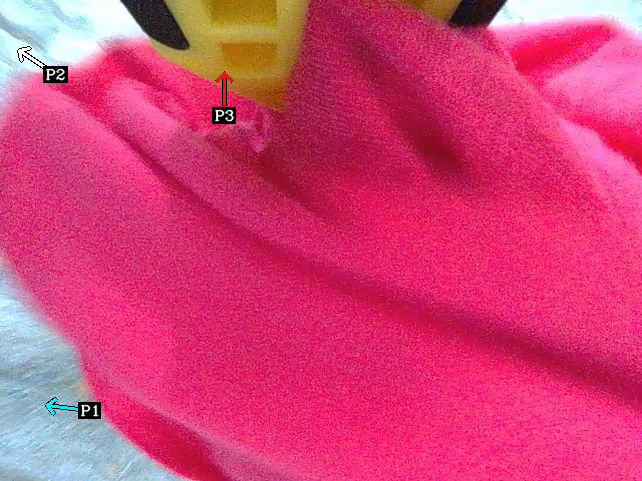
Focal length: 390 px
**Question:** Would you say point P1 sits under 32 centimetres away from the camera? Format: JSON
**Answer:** {"estimate": true}

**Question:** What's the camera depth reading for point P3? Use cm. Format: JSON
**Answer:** {"estimate_cm": 7.1}

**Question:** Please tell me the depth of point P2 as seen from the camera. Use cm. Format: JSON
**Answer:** {"estimate_cm": 17.9}

